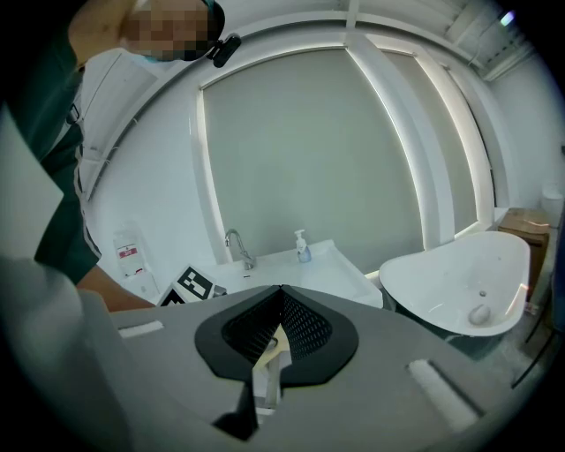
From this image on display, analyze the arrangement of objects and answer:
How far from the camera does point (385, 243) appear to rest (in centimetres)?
83.2

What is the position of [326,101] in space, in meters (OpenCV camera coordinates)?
(0.328, -0.924, 0.778)

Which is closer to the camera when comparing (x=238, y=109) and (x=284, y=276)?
(x=284, y=276)

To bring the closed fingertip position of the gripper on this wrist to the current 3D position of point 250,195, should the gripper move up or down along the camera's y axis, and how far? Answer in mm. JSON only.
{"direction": "up", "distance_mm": 256}

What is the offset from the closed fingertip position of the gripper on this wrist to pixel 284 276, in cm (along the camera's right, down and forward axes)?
(1.5, 19.6, 49.6)

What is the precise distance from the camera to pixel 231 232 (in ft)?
2.18

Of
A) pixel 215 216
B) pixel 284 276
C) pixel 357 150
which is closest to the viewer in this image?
pixel 284 276

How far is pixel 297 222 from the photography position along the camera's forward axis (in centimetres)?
90.7

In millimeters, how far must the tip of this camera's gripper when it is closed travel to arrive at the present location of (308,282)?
439

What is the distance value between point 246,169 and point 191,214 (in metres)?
0.51

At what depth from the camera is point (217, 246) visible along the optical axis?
35.26 inches

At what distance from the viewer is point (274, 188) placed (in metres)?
0.91

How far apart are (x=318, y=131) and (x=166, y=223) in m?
1.37

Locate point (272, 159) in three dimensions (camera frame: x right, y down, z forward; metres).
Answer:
(-0.075, -0.453, 0.885)

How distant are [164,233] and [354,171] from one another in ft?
5.08

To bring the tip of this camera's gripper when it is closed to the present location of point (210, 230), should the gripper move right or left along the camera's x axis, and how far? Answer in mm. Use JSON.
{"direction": "left", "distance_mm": 496}

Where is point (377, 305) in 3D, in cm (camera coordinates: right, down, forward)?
(23.2, 20.0, 25.8)

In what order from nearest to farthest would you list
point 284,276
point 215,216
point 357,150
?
point 284,276
point 357,150
point 215,216

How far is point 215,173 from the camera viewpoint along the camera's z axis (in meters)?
0.96

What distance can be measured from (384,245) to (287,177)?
0.86 metres

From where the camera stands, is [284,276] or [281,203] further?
[281,203]

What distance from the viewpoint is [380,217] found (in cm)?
82.2

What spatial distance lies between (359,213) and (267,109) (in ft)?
3.42

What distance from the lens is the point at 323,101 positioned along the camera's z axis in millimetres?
781

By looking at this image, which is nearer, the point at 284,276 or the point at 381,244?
the point at 284,276

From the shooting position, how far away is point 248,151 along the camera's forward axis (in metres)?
0.90

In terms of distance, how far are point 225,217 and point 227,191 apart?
0.20 metres
